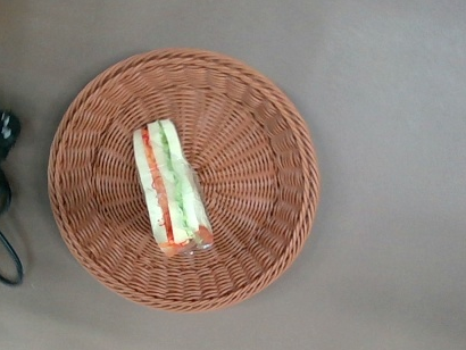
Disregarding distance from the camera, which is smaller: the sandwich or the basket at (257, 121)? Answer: sandwich
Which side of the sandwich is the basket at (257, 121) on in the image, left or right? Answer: right
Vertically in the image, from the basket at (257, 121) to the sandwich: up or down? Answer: down
